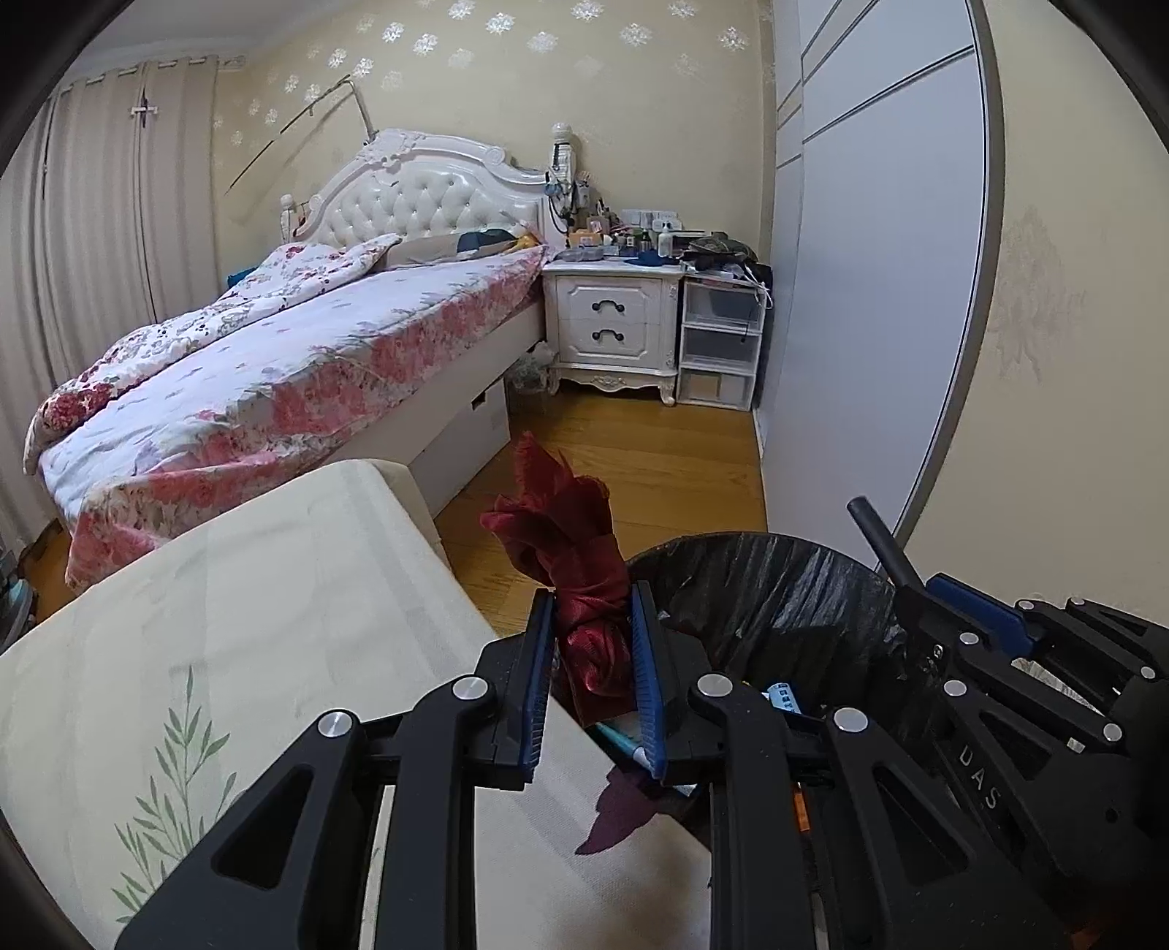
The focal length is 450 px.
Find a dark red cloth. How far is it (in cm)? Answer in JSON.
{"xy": [554, 532], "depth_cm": 11.2}
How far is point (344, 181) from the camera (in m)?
1.758
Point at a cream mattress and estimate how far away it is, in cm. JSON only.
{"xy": [314, 598], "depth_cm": 20.3}
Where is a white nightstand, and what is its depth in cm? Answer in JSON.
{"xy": [611, 311], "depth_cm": 161.0}
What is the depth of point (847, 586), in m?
0.300
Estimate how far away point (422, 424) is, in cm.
104.0
